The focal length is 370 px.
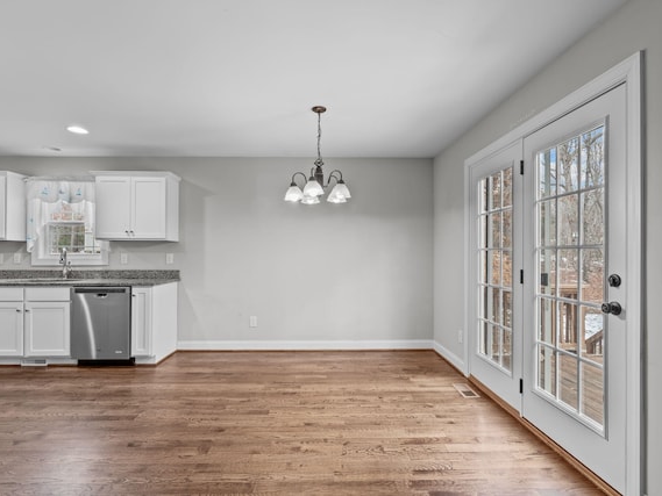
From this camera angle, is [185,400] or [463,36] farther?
[185,400]

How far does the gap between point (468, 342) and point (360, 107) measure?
2.39 meters

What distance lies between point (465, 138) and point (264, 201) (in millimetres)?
2382

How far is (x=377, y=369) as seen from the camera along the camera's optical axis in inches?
151

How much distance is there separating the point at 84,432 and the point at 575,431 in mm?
3038

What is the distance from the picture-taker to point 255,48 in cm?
217

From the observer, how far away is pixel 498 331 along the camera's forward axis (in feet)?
10.1

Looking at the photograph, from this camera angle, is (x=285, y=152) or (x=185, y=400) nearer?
(x=185, y=400)

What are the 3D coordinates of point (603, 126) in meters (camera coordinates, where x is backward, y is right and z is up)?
(-1.93, 1.38, 0.62)

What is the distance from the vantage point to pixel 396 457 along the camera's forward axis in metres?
2.20

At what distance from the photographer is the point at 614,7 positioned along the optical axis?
1817mm

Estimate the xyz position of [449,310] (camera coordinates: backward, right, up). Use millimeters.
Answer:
(-4134, 1300, -689)

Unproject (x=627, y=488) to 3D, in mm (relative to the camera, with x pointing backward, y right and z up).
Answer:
(-1748, 1363, -1107)

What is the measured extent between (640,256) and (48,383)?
176 inches

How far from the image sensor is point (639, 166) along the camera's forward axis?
170 cm

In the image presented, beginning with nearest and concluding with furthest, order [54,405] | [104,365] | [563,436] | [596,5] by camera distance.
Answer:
[596,5]
[563,436]
[54,405]
[104,365]

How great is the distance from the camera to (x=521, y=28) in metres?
1.98

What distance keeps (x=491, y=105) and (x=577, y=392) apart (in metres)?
2.14

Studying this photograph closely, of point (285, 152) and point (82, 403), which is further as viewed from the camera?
point (285, 152)

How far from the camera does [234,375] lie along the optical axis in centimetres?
364

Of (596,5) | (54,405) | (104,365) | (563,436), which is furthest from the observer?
(104,365)

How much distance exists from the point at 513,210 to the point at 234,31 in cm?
222

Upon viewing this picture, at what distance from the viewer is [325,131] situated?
366cm
